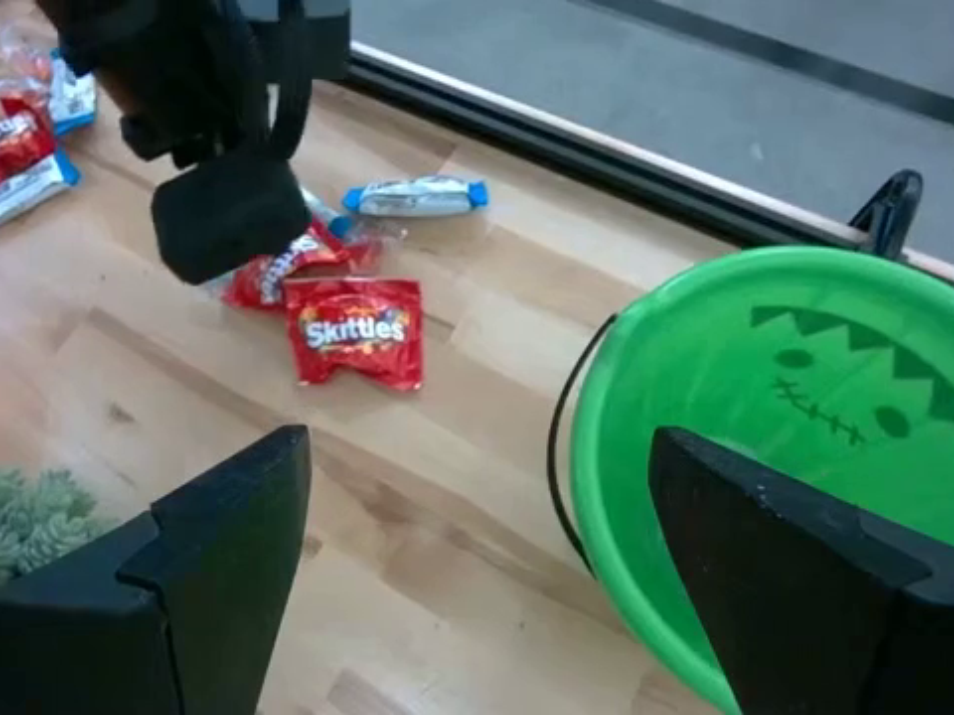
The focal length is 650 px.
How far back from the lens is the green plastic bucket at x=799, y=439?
12.7 in
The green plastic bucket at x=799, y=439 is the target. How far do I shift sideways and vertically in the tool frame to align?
6.8 in right; 3.9 in down
